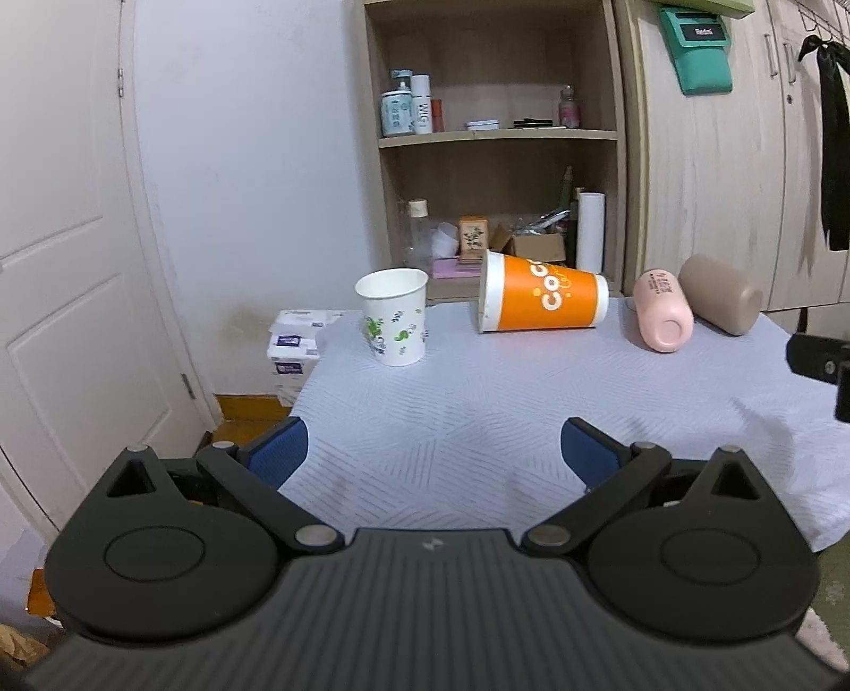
### longest dimension the white paper cup at (393,308)
No need to be exact. Say it as you would aloud.
Ten centimetres

### Hey, how wide's the white paper cup at (393,308)? No need to be exact. Say it as you would aloud.
Five centimetres

### Estimate how far from the lens the pink bottle at (665,318) is. No need to be exact. Say it as you would aloud.
Thirty-four centimetres

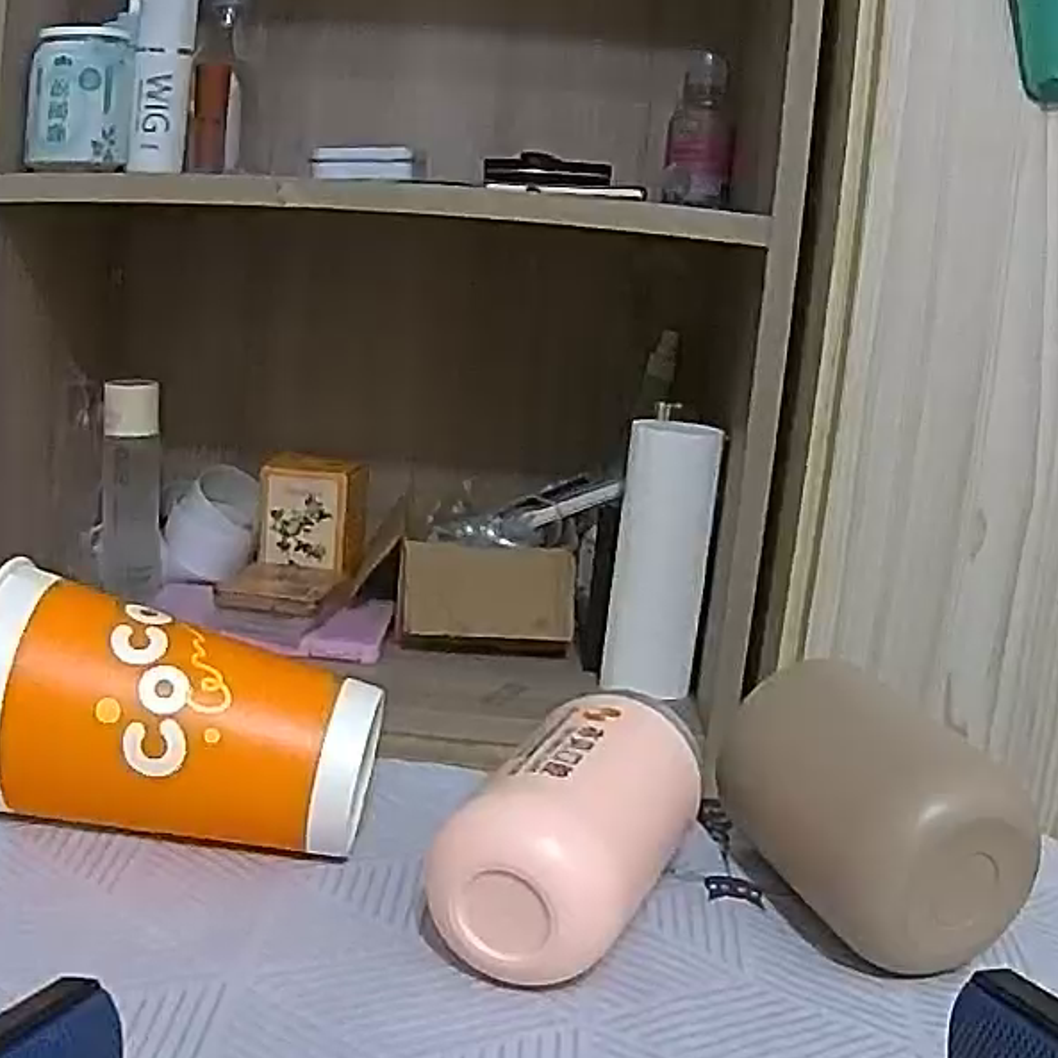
### Hey, how wide's the pink bottle at (552,857)? No need to be exact. Say it as you would aloud.
Six centimetres

### Estimate how far from the lens the pink bottle at (552,857) is. No need to be exact. Say it as you would aloud.
Thirty-six centimetres

